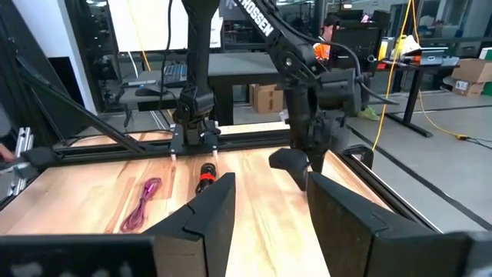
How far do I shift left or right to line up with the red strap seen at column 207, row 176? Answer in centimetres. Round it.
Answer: left: 10 centimetres
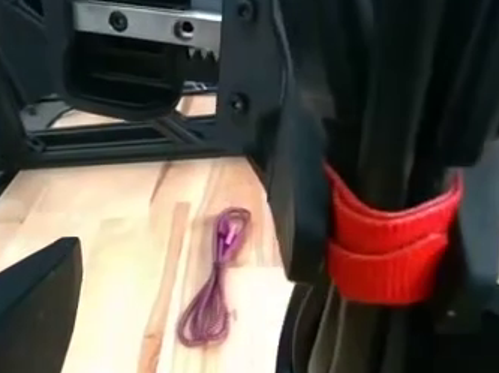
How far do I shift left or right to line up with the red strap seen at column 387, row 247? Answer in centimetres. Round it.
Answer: right: 2 centimetres
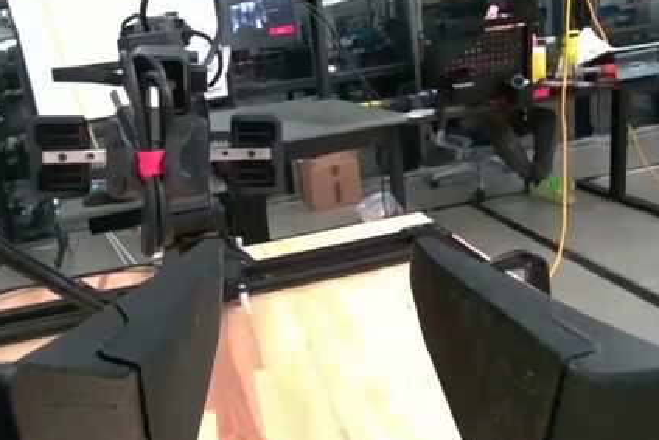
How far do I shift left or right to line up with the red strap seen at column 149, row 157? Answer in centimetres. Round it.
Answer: left: 10 centimetres
